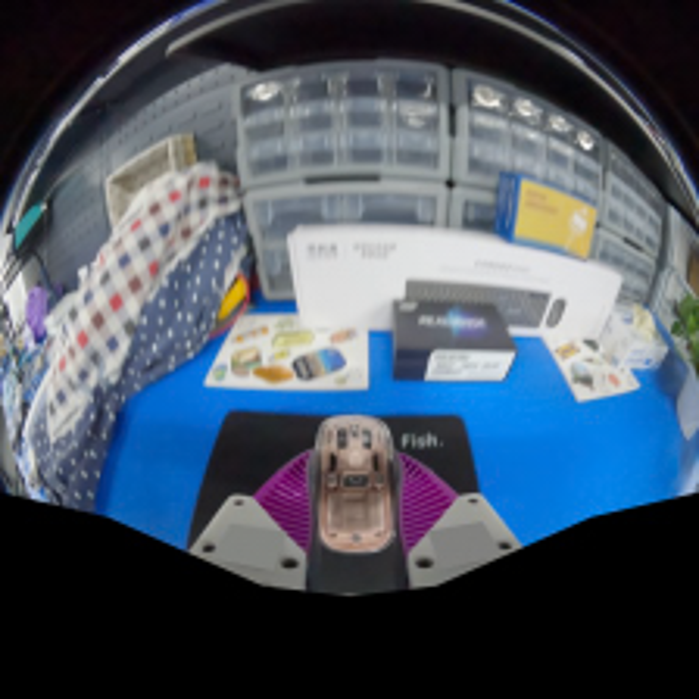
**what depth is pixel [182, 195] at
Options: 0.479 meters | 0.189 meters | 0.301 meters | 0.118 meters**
0.301 meters

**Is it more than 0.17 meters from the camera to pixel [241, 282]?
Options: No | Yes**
Yes

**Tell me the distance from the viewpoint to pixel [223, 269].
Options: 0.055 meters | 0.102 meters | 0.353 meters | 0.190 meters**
0.353 meters

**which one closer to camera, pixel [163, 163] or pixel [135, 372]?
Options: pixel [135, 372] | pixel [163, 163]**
pixel [135, 372]

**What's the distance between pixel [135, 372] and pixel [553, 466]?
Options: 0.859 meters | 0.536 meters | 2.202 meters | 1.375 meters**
0.536 meters

